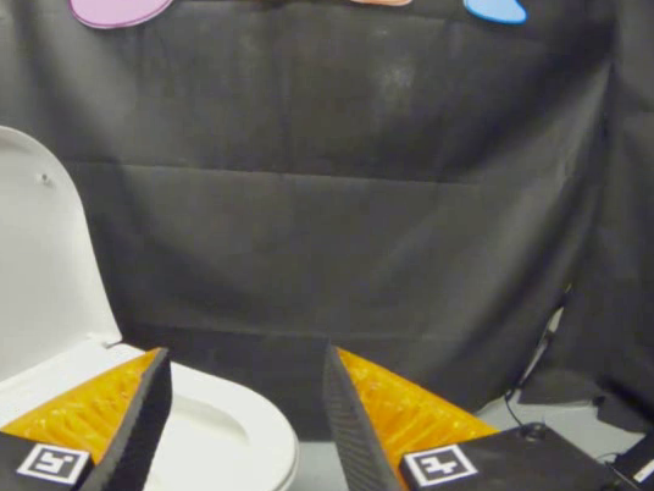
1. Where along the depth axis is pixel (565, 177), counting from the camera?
75.3 centimetres.
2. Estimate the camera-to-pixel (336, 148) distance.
70.7 centimetres.
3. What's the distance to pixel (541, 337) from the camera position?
91.1 centimetres.
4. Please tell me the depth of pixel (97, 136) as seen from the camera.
65.9 centimetres.
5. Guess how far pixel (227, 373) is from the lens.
85.3 centimetres.
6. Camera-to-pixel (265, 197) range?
73.0 centimetres.
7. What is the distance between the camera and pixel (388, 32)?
61.5 centimetres.
